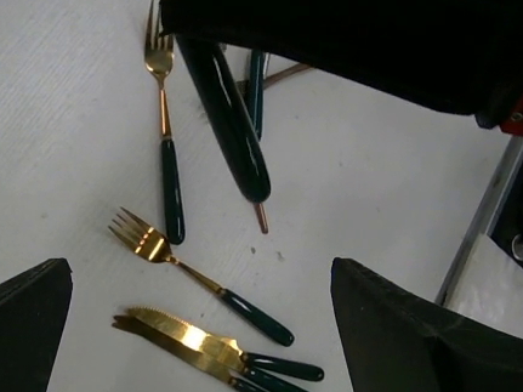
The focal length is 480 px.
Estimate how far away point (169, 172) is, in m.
0.377
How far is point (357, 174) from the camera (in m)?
0.461
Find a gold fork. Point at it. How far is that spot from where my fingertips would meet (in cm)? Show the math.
Where the fingertips would meet: pixel (197, 268), depth ≈ 14.9 cm
Gold fork: pixel (132, 231), depth ≈ 37.0 cm
Forward = object depth − fingertip depth = 37.0 − 14.9 = 22.1 cm
Right of the fingertips ≈ -5.9 cm
Down from the fingertips ≈ -0.5 cm
Distance = √(forward² + right² + down²) = √(22.1² + (-5.9)² + (-0.5)²) = 22.9 cm
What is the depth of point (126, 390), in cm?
36.5
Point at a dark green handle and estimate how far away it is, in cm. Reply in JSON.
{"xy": [256, 318], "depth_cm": 40.3}
